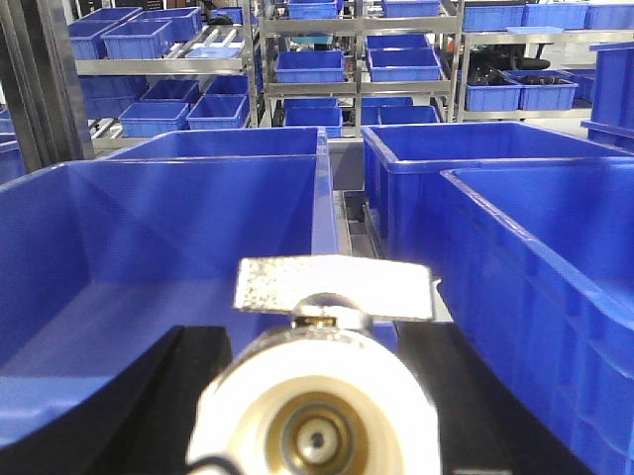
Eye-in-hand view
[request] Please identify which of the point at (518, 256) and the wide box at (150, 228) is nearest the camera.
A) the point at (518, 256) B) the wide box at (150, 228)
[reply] A
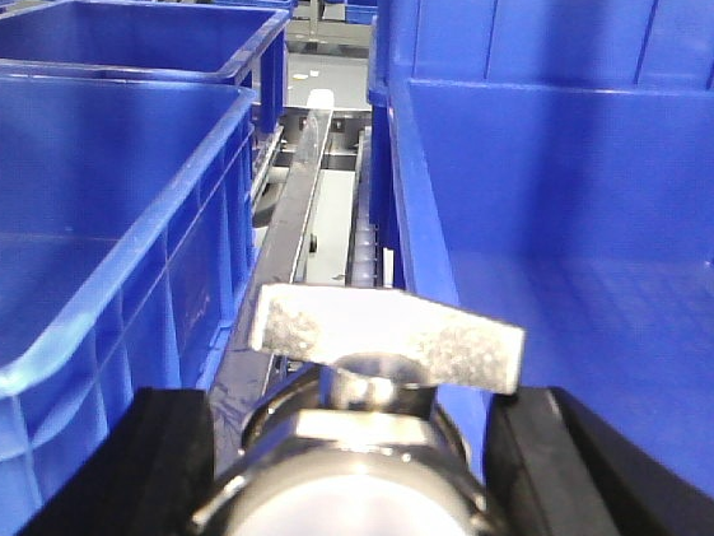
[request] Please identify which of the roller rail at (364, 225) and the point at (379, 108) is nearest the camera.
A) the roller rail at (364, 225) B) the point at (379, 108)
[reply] B
